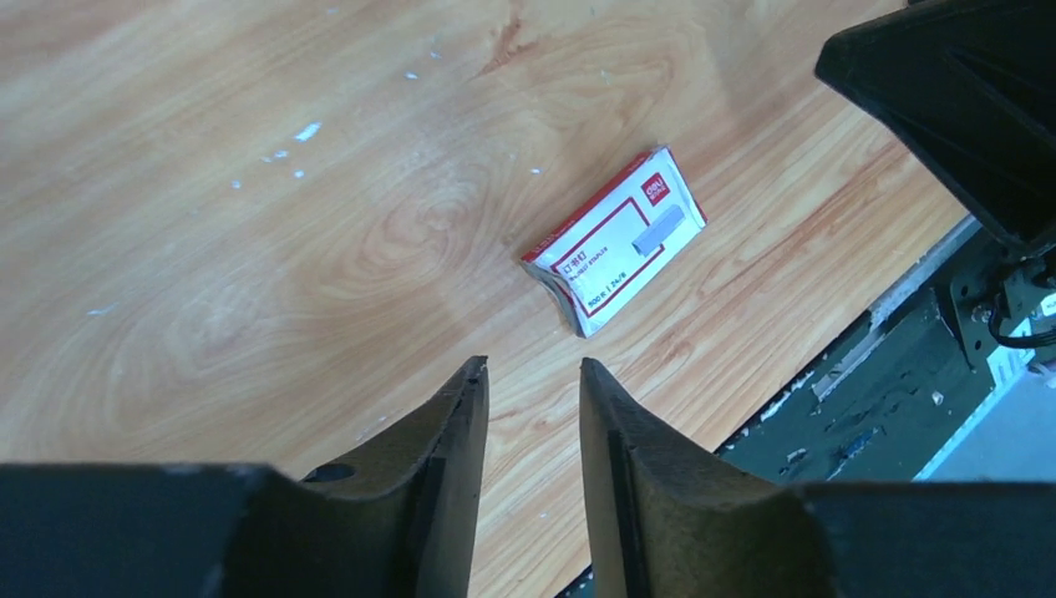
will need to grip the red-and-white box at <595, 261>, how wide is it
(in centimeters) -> 4.0
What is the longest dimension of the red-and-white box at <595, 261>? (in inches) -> 2.7
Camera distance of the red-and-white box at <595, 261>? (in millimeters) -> 204
